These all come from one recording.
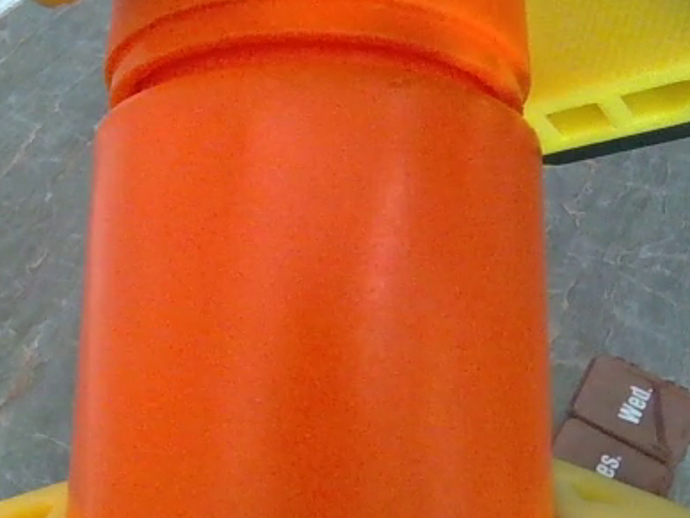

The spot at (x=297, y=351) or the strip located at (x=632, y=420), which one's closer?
The spot at (x=297, y=351)
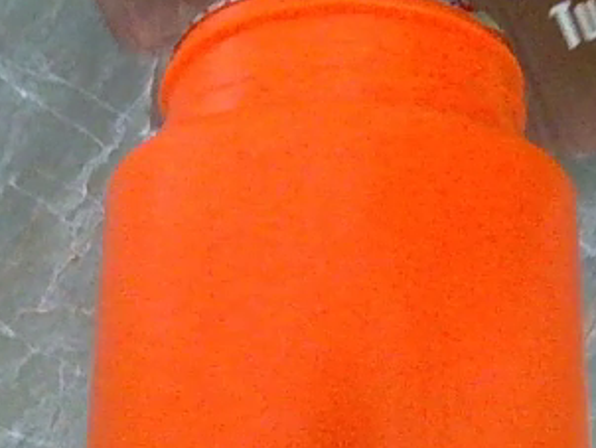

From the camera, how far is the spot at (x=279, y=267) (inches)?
About 2.5 inches
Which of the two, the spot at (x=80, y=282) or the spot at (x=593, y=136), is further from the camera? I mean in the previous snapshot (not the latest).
The spot at (x=80, y=282)
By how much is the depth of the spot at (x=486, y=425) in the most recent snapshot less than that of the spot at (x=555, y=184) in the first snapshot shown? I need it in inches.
10.9 inches
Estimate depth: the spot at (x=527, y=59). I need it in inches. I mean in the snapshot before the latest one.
About 3.1 inches
